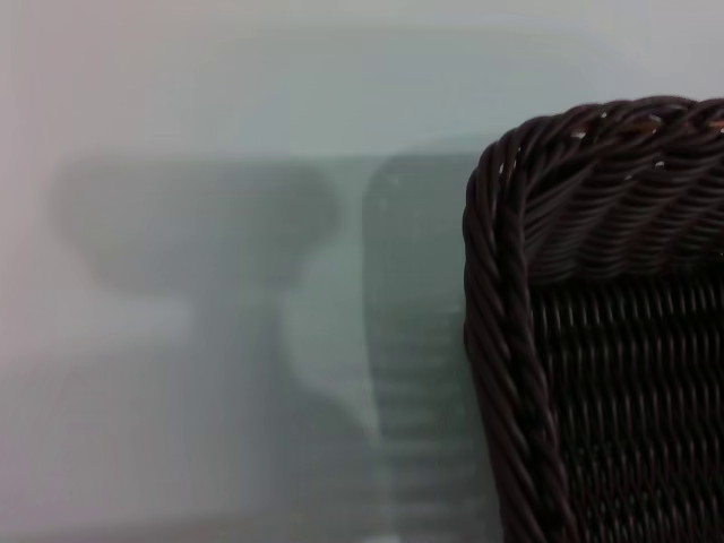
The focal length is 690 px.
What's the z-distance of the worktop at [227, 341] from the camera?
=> Relative to the camera, the worktop at [227, 341] sits at a depth of 27.5 centimeters.
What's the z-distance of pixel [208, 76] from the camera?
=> Relative to the camera, pixel [208, 76] sits at a depth of 29.9 centimeters.
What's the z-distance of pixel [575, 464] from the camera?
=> Relative to the camera, pixel [575, 464] sits at a depth of 27.8 centimeters.
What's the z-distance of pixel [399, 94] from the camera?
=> Relative to the camera, pixel [399, 94] sits at a depth of 31.8 centimeters.
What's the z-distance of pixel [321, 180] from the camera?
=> Relative to the camera, pixel [321, 180] sits at a depth of 29.9 centimeters.
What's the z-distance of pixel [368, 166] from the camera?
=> Relative to the camera, pixel [368, 166] sits at a depth of 30.5 centimeters.
